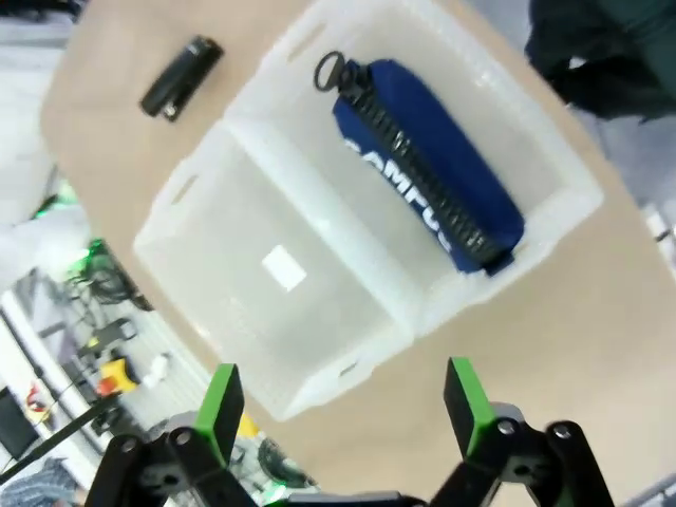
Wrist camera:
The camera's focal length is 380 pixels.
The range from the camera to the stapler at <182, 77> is 38.6 cm.
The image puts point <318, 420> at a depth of 51.4 cm.
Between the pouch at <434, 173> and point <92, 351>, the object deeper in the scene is point <92, 351>.
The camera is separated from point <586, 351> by 36.5 cm.
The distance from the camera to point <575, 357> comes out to 37.2 cm.
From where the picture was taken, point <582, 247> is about 34.2 cm away.
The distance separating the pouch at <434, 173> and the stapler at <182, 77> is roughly 31.2 cm.
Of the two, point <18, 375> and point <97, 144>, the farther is point <18, 375>.
